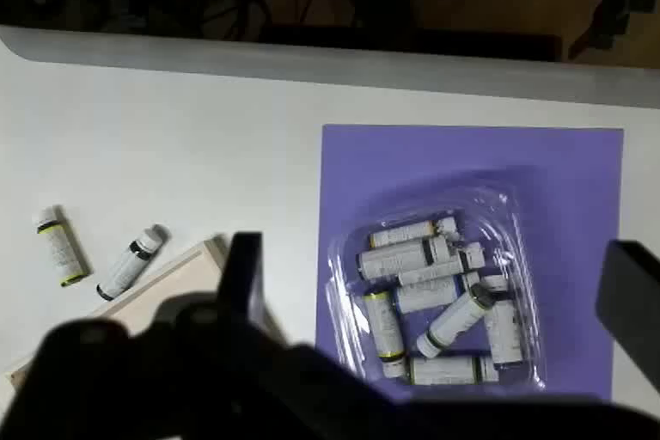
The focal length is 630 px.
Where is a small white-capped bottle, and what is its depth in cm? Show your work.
Position in the image: (422, 229)
Opposite edges: (369, 236), (457, 227)
Span in the image = √((457 - 369)² + (236 - 227)²) = 88 px
Physical span ≈ 7.6 cm
Depth = focal length × physical span / span in the image = 630 × 7.6 / 88 = 54.4 cm
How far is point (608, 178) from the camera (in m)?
0.538
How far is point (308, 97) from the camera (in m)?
0.591
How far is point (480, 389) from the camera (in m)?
0.547
